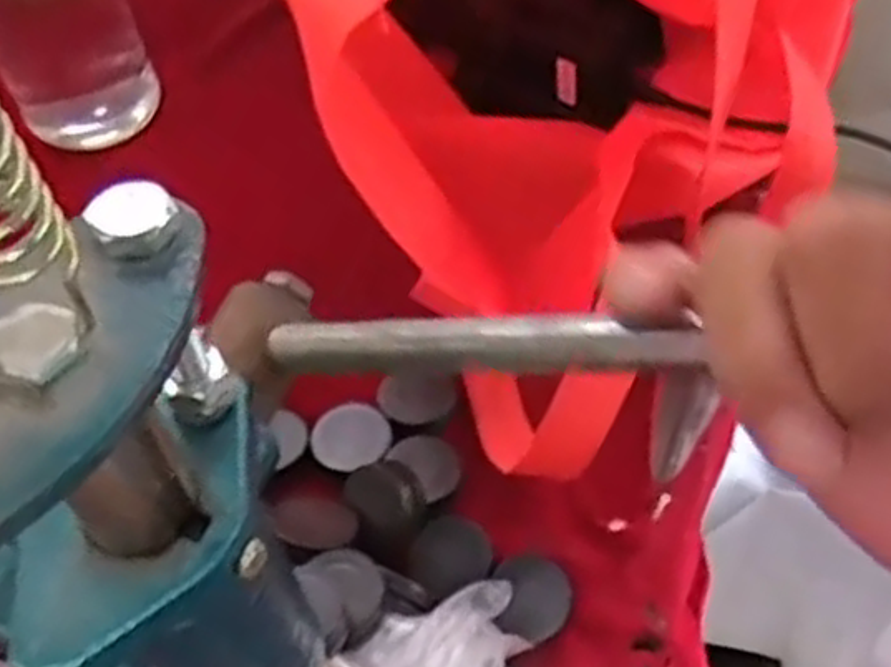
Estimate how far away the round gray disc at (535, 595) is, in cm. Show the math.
Edge pixels: (534, 555), (534, 648)
Physical size ≈ 3.6 cm
Apparent size = 648 - 555 = 93 px
Focal length ≈ 1060 px
Depth = focal length × physical size / apparent size = 1060 × 3.6 / 93 = 41.0 cm
